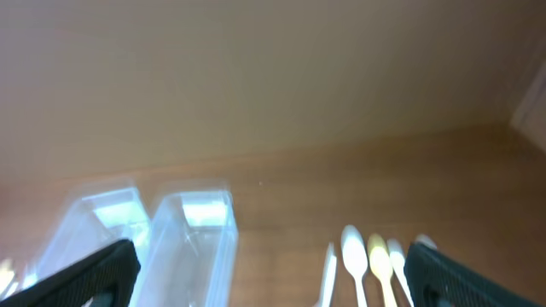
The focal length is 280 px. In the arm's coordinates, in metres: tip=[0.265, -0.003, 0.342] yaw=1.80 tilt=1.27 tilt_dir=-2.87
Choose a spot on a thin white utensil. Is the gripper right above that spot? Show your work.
Thin white utensil: pixel (380, 260)
Spot straight below the gripper: below the image
Error right in the image: about 0.133 m
Error up in the image: about 0.172 m
Image right, in the arm's axes = (cos(yaw), sin(yaw)) = (cos(1.80), sin(1.80)) = (-0.227, 0.974)
Image up, in the arm's axes = (-sin(yaw), cos(yaw)) = (-0.974, -0.227)
Move = error right * image right + error up * image up = 0.133 * (-0.227, 0.974) + 0.172 * (-0.974, -0.227) = (-0.198, 0.090) m
Target = tip + move = (0.265, -0.003) + (-0.198, 0.090) = (0.067, 0.087) m
Distance to move = sqrt((-0.198)^2 + 0.090^2) = 0.217 m
Lined up (within 0.02 m)? 0.217 >= 0.02, so no
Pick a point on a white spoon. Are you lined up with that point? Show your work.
White spoon: pixel (353, 251)
Spot straight below the gripper: below the image
Error right in the image: about 0.094 m
Error up in the image: about 0.193 m
Image right, in the arm's axes = (cos(yaw), sin(yaw)) = (cos(1.80), sin(1.80)) = (-0.227, 0.974)
Image up, in the arm's axes = (-sin(yaw), cos(yaw)) = (-0.974, -0.227)
Move = error right * image right + error up * image up = 0.094 * (-0.227, 0.974) + 0.193 * (-0.974, -0.227) = (-0.209, 0.048) m
Target = tip + move = (0.265, -0.003) + (-0.209, 0.048) = (0.056, 0.045) m
Distance to move = sqrt((-0.209)^2 + 0.048^2) = 0.214 m
Lined up (within 0.02 m)? 0.214 >= 0.02, so no
